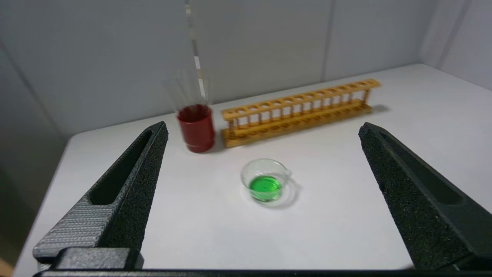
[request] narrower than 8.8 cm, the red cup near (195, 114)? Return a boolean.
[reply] True
